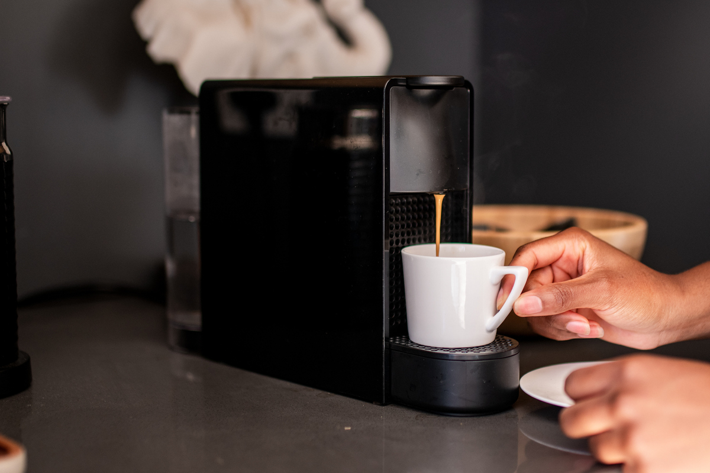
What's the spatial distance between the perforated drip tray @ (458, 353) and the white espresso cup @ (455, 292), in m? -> 0.036 metres
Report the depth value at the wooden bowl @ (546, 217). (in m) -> 0.971 metres
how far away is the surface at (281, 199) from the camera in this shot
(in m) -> 0.697 metres
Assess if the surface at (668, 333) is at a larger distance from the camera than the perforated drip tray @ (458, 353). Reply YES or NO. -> YES
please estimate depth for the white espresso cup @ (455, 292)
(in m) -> 0.622 metres
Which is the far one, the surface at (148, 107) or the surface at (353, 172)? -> the surface at (148, 107)
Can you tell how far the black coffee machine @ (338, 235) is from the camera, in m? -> 0.665 metres
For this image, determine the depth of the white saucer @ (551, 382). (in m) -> 0.658 metres
